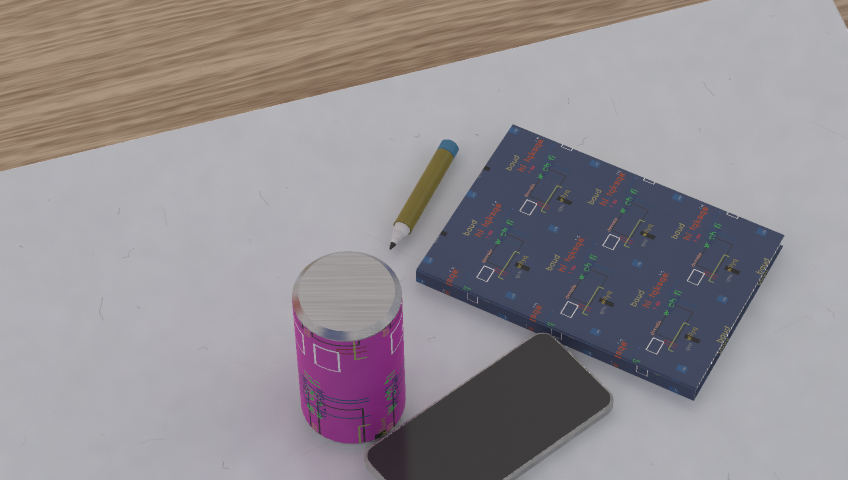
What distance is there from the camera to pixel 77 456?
1851mm

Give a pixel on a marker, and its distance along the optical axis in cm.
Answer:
(424, 190), 195.5 cm

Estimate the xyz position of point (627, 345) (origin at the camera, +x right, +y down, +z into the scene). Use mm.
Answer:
(129, 67, 1879)

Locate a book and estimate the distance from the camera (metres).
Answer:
(601, 260), 1.919 metres

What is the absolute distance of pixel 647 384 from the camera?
6.158 feet

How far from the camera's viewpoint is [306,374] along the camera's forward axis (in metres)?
1.809

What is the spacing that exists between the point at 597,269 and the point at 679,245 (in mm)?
57

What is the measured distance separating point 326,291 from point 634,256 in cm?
24.5

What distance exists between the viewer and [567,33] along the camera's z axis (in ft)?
10.127

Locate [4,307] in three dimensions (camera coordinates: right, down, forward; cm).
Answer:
(-27.2, 4.4, 192.0)

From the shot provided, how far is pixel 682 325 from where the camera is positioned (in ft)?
6.194

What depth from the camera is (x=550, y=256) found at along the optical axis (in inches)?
75.66

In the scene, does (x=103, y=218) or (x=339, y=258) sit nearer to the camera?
(x=339, y=258)

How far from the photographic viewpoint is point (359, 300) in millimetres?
1769

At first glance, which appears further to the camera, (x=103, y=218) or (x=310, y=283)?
(x=103, y=218)

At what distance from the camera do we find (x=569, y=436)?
1847mm

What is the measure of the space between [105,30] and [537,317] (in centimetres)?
129.9

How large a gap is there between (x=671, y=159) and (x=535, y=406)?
223 mm
